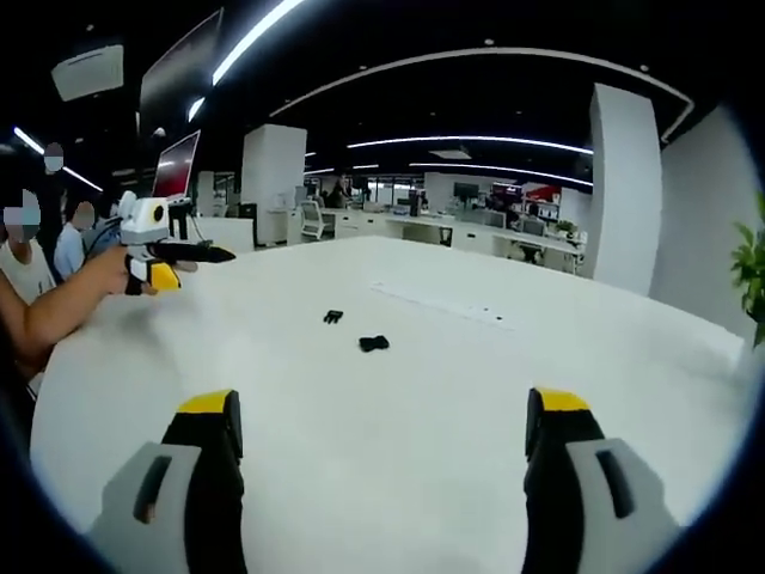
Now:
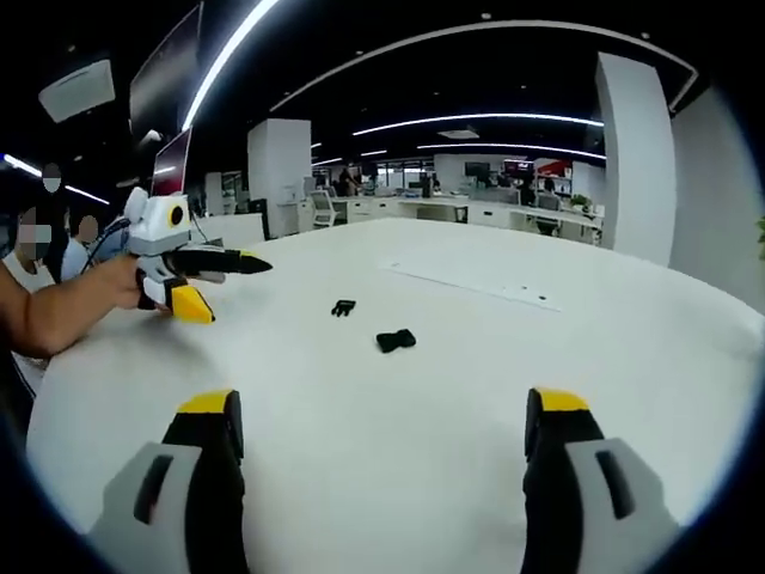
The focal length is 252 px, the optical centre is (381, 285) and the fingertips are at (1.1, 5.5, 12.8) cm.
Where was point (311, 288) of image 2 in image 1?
[302, 298]
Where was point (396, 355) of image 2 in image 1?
[375, 358]
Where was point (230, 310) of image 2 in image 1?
[222, 312]
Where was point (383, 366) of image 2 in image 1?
[365, 370]
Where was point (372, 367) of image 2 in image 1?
[355, 371]
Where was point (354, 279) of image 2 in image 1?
[341, 292]
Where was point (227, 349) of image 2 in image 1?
[219, 349]
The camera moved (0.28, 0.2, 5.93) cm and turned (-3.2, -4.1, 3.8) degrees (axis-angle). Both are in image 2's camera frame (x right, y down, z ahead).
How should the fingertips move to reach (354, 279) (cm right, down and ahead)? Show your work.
Match in image 1: (341, 292)
Lens distortion: small
Corrected for the turn = (341, 292) rotated by (3.2, 4.1, -3.8) degrees = (359, 280)
Parallax in x = 359 - 354 = 5 px, too small to triangulate
Depth by eye ≈ 36.8 cm
Right of the camera = (x - centre x) * depth / focal length = (354 - 381) * 36.8 / 252 = -3.9 cm
Down from the camera = (y - centre y) * depth / focal length = (279 - 285) * 36.8 / 252 = -0.9 cm
Offset = (right, down, depth) - fingertips = (-3.9, -0.9, 36.8) - (1.1, 5.5, 12.8) = (-5.0, -6.4, 24.0) cm
Between the fingers? no
